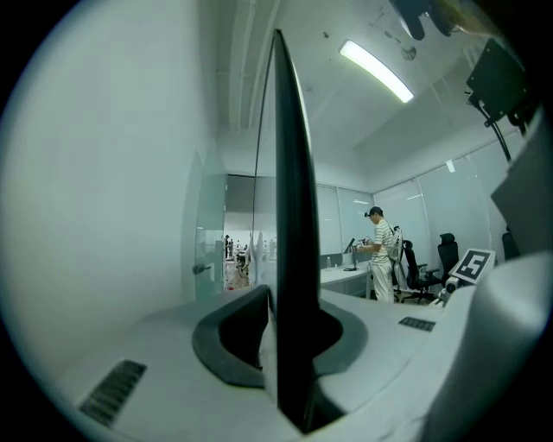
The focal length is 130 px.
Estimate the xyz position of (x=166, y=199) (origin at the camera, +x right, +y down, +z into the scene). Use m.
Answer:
(-0.750, -0.141, 0.736)

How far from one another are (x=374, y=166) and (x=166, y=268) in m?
4.09

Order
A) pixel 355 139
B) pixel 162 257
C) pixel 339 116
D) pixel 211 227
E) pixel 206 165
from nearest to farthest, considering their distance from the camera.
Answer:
pixel 162 257, pixel 206 165, pixel 211 227, pixel 339 116, pixel 355 139

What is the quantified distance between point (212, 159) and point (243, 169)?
2.753 ft

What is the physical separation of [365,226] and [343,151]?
6.024 ft

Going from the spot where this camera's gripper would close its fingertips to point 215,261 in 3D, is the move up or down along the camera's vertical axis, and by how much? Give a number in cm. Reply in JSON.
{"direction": "down", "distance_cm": 42.5}

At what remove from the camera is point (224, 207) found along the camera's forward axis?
1.89m

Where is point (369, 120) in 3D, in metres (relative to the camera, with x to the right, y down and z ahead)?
(1.962, -2.100, 1.975)

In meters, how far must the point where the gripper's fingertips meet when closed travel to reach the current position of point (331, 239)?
2.34

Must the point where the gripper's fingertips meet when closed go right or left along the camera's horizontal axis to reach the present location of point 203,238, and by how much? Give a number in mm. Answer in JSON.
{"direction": "left", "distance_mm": 642}

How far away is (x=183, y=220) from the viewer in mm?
1014

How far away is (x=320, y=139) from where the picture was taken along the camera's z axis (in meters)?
2.58

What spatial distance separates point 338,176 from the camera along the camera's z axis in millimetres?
2515

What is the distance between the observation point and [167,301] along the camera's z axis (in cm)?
65.8

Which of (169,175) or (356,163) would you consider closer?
(169,175)

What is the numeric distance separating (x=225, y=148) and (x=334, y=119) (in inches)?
86.00

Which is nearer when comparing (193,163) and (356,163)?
(193,163)

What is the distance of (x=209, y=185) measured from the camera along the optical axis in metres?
1.16

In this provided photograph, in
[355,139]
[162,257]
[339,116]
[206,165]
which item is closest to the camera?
[162,257]

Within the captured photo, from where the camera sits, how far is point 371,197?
8.984ft

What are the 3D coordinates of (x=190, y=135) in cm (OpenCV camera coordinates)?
(-78.6, -78.9, 95.0)

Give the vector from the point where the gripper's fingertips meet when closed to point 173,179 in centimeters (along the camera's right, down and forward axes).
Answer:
(-76.8, -35.4, 69.0)

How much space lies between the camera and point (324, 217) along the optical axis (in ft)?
7.39

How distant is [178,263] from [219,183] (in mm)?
1012

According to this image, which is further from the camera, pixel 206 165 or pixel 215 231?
pixel 215 231

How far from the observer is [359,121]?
2048 mm

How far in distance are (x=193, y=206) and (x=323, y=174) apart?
2.28m
